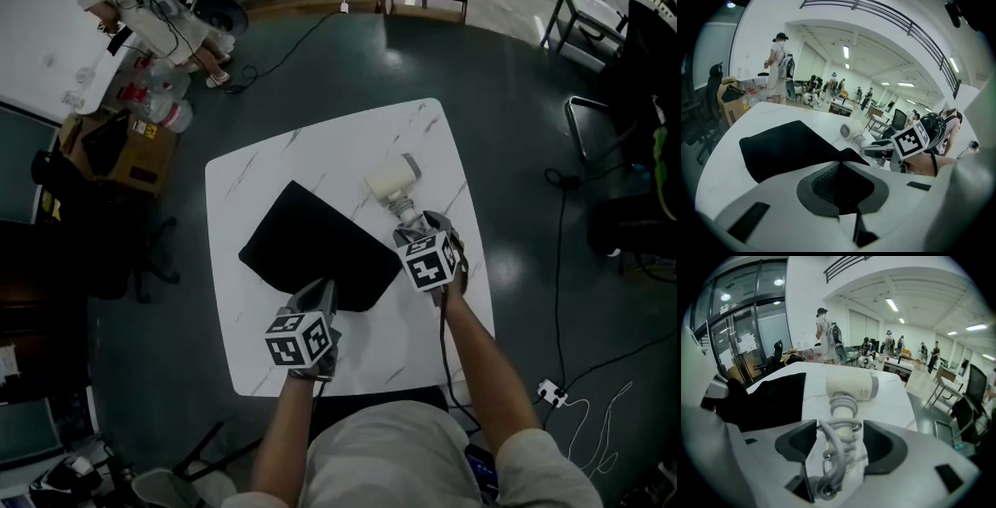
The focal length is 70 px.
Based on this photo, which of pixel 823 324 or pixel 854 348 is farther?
pixel 854 348

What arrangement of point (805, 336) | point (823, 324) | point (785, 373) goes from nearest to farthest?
1. point (785, 373)
2. point (823, 324)
3. point (805, 336)

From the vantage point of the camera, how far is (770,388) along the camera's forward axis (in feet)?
0.799

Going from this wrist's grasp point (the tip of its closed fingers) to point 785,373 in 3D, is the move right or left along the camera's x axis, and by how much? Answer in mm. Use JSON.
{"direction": "left", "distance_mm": 303}

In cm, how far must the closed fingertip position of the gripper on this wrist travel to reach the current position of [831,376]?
8.5

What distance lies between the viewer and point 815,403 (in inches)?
7.44

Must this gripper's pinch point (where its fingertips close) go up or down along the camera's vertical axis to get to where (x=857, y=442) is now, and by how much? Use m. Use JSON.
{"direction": "down", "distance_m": 0.052}

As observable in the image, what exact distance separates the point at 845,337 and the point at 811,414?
3.453m

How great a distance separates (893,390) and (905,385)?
60.98 inches

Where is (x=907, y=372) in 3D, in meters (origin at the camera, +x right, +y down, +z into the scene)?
(1.287, -0.209, 1.098)

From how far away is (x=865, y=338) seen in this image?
93.49 inches

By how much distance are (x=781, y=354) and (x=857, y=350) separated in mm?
3526

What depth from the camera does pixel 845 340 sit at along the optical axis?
2.969m

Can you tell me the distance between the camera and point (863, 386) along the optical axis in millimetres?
151

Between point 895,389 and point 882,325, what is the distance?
20.515 feet

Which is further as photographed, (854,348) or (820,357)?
(854,348)

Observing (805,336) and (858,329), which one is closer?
(805,336)

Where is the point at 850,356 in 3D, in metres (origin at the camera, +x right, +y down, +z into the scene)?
(0.468, -1.096, 2.914)

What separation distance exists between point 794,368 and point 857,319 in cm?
421.2

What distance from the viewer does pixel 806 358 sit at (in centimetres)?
182.4

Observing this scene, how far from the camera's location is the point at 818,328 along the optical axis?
4.275 ft

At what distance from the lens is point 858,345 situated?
152.12 inches

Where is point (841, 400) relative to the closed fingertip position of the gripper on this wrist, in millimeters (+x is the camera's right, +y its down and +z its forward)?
(10, -25, 12)

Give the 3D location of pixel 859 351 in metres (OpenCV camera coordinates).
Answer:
(1.058, -1.656, 3.627)

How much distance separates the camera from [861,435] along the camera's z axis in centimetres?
12.4

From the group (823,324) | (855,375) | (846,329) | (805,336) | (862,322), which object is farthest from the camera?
(862,322)

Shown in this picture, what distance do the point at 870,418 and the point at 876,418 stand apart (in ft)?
0.048
